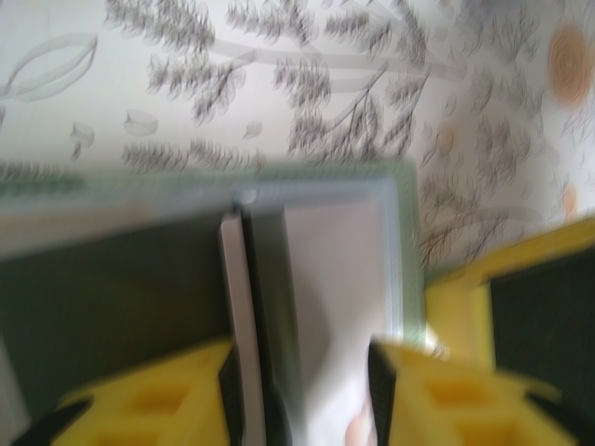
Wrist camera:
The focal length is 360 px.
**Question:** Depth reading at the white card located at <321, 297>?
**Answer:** 0.102 m

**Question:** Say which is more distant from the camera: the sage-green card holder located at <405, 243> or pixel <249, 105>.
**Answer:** the sage-green card holder located at <405, 243>

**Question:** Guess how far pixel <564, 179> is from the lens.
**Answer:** 0.180 m

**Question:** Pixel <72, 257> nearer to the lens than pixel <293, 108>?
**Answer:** yes

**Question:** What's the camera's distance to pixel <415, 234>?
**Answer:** 0.133 m

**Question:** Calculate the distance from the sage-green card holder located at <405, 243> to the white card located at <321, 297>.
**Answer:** 0.045 m

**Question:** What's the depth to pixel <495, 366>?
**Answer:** 0.099 m

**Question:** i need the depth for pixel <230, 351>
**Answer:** 0.081 m

